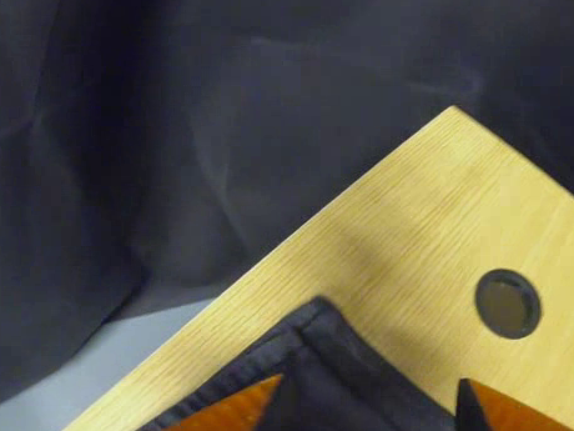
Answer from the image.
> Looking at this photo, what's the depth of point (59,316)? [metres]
The depth is 0.746 metres.
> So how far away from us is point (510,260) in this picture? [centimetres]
27.2 centimetres or so.
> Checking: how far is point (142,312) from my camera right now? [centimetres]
Maybe 103.6 centimetres.
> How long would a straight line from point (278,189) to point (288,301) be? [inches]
That's roughly 16.7 inches.
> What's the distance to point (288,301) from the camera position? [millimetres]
242 millimetres.
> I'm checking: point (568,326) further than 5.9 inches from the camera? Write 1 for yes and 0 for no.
1
